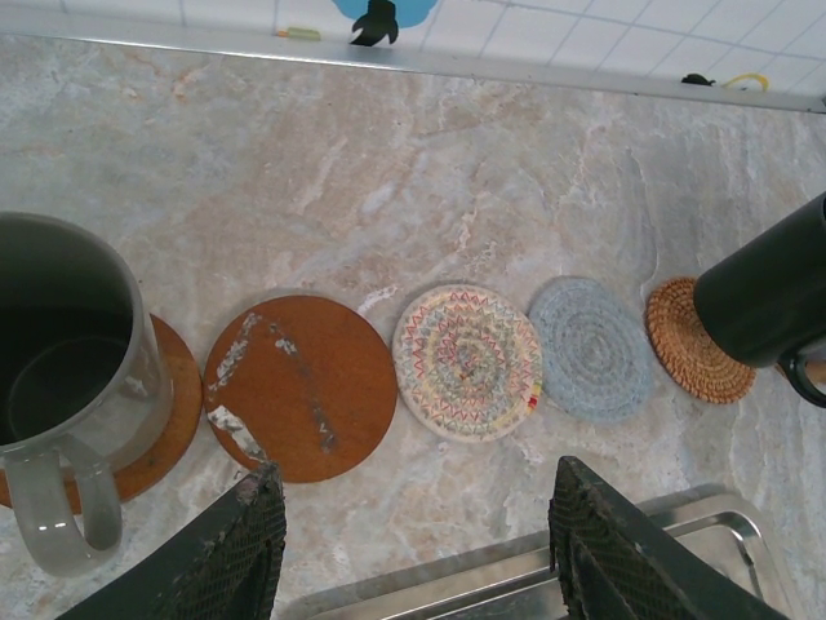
sideways offset of the straw coaster @ [684, 341] from fingertips:
Right 21 centimetres.
the blue-grey coaster @ [590, 348] left or right of hand:
Right.
lateral move to align with the scuffed brown coaster @ [303, 389]:
Left 6 centimetres.
the grey mug @ [65, 376] horizontal side vs hand:
Left.
the braided coaster @ [467, 363] horizontal side vs hand:
Right.
